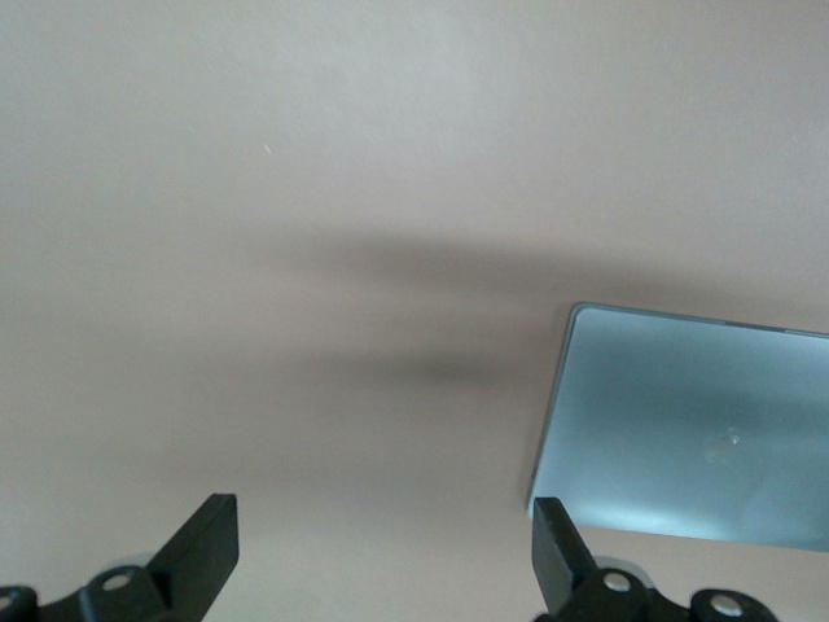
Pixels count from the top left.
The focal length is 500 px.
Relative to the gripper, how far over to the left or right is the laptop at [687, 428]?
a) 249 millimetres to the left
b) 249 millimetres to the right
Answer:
b
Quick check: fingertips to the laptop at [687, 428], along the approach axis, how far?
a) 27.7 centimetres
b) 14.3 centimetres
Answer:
a
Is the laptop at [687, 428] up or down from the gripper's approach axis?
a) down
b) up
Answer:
a
